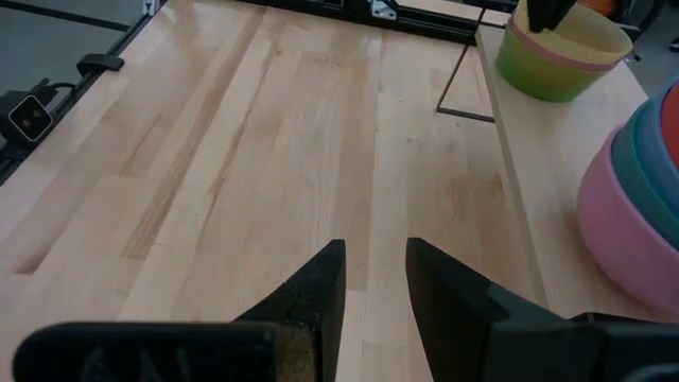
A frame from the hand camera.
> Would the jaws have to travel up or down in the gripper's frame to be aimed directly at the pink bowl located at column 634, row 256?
down
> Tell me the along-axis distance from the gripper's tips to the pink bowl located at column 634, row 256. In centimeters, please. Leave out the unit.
8.2
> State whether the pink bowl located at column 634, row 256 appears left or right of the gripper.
right
